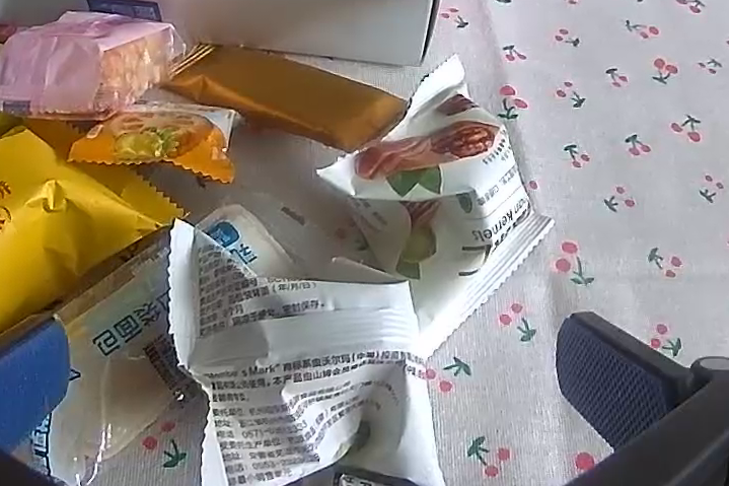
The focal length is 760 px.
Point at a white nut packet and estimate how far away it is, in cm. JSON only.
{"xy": [304, 368], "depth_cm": 17.4}
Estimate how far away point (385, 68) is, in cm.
31.4
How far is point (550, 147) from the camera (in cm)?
29.2
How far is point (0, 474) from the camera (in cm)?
6.6
